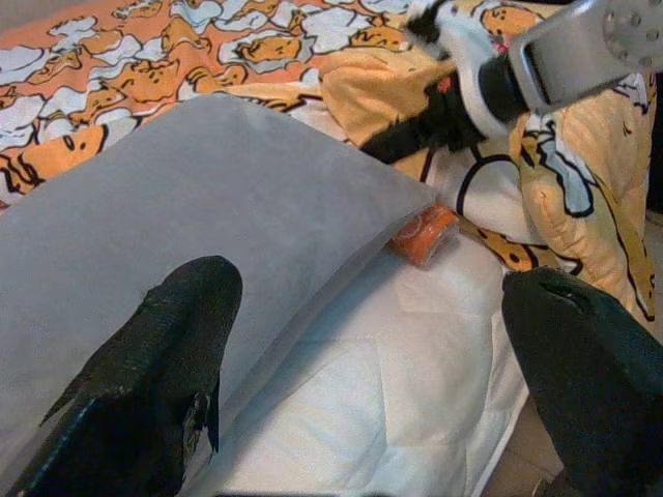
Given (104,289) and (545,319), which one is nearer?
(545,319)

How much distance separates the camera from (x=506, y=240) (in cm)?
38.3

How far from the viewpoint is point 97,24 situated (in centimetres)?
90.2

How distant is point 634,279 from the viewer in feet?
1.308

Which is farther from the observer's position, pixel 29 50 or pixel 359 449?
pixel 29 50

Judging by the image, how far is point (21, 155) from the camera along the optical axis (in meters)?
0.466

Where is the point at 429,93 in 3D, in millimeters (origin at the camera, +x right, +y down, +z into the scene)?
(69, -117, 309)

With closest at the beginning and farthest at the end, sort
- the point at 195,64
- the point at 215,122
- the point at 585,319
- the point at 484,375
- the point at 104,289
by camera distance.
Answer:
the point at 585,319 < the point at 104,289 < the point at 215,122 < the point at 484,375 < the point at 195,64

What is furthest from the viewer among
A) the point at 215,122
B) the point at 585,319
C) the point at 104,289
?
the point at 215,122

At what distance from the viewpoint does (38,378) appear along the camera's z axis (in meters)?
0.194

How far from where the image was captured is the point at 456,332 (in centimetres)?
36.3

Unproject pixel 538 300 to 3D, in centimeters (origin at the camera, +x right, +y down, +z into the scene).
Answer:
(4.2, 1.0, 8.7)

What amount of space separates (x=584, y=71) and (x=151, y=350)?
0.259m

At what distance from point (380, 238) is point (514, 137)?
0.182 m

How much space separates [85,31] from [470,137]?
37.06 inches

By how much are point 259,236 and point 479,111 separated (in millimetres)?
164

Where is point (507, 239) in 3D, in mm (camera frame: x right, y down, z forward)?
(155, -12, 379)

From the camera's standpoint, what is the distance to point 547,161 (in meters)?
0.362

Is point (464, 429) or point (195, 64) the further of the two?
point (195, 64)

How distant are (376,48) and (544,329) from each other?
2.147 ft

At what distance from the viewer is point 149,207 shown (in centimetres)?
25.1

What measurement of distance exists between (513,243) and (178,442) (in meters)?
0.363

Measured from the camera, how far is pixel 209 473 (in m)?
0.279
